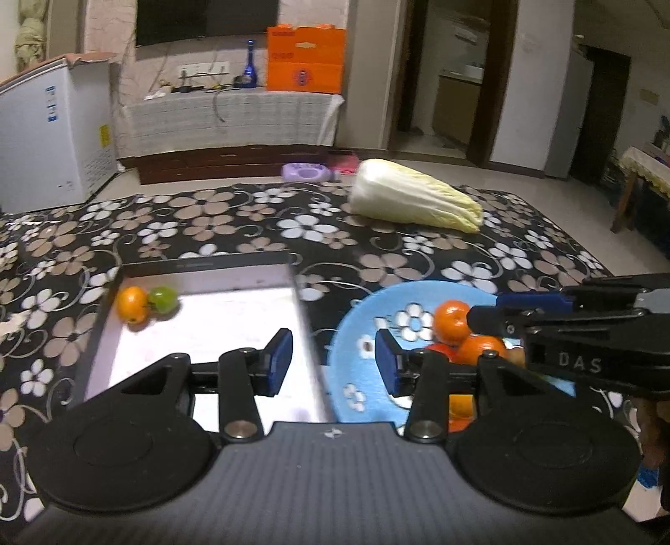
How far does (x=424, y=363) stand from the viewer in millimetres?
93

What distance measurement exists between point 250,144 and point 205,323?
1.573m

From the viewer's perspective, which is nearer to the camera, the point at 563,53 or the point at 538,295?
the point at 538,295

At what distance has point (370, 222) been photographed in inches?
17.77

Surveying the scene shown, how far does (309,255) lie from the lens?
14.59 inches

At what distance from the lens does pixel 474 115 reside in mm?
2576

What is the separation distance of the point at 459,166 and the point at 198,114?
2065 mm

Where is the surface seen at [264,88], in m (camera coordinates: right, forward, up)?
(-0.408, 1.602, 1.024)

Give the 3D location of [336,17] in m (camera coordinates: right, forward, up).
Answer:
(0.016, 1.597, 1.623)

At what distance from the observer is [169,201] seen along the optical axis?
0.462 metres

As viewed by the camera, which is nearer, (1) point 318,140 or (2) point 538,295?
(2) point 538,295

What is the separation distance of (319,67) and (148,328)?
1626 mm

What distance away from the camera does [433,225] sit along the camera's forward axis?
45.0 centimetres

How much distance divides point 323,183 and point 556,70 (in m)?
3.028

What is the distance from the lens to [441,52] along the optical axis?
9.093 ft

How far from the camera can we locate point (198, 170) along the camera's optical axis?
1.643 metres

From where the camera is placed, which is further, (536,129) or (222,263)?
(536,129)

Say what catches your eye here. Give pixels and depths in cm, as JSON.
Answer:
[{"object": "flowered tablecloth", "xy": [210, 226], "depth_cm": 40.8}, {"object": "blue flowered plate", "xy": [368, 310], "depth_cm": 26.2}, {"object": "white floor", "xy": [210, 327], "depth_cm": 26.1}, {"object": "napa cabbage", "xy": [413, 196], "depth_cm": 41.5}, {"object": "orange box", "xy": [305, 58], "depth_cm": 139.4}, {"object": "blue bottle", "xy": [250, 63], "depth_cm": 156.0}]
